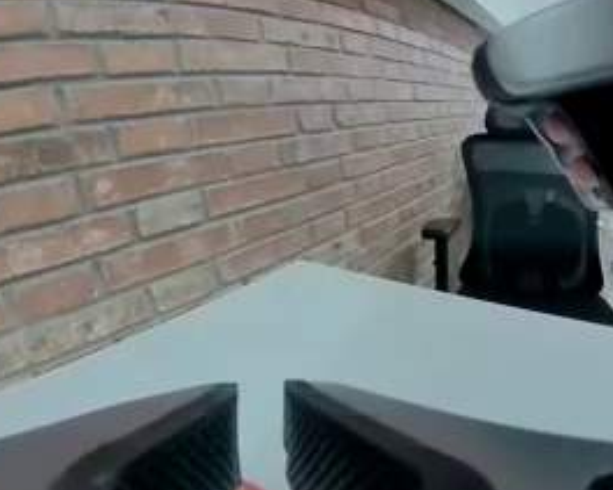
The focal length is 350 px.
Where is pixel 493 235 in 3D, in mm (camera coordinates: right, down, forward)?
(663, -28, 1188)

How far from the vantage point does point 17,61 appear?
295 millimetres

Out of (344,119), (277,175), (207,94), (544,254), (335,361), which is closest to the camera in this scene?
(335,361)

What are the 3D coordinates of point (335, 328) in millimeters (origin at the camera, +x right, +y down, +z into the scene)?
(38, 109, 451)

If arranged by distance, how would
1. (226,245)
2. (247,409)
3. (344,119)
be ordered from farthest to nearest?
(344,119) → (226,245) → (247,409)

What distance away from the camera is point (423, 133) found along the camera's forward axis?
1.082 meters

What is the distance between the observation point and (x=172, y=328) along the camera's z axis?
0.476 m

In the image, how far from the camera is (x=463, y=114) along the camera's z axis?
136.9 centimetres

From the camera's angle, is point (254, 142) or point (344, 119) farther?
point (344, 119)

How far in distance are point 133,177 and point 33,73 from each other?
18.6cm

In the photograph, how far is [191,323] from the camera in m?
0.488

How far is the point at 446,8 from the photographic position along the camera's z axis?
1.190 meters

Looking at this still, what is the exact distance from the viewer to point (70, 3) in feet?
1.067

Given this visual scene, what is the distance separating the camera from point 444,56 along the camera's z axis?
1187mm

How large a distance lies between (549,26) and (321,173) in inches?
24.88

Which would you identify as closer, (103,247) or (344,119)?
(103,247)

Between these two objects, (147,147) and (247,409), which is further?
(147,147)

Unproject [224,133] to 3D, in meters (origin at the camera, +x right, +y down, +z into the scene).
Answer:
(-0.130, -0.179, 0.531)

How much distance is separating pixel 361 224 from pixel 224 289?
41.2 centimetres

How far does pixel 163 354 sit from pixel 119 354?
6.4 cm

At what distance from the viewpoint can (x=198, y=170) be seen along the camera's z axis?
0.506m

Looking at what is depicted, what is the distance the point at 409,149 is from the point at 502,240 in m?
0.490

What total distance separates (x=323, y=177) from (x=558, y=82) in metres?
0.636
